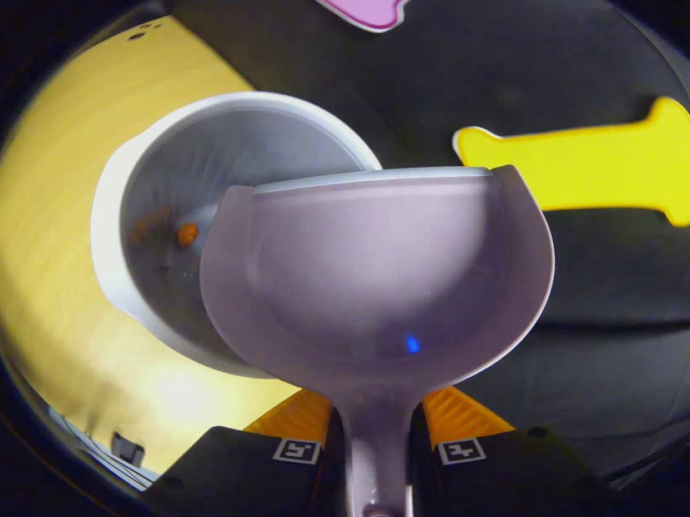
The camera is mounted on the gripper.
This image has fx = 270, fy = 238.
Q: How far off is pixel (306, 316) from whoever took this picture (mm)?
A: I'd estimate 160 millimetres.
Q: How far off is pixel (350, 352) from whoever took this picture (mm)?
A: I'd estimate 147 millimetres.
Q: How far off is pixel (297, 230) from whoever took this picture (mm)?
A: I'd estimate 173 millimetres.
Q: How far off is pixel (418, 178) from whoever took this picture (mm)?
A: I'd estimate 163 millimetres.
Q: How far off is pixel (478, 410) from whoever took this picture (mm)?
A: I'd estimate 83 millimetres.
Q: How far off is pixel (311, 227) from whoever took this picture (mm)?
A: I'd estimate 172 millimetres.
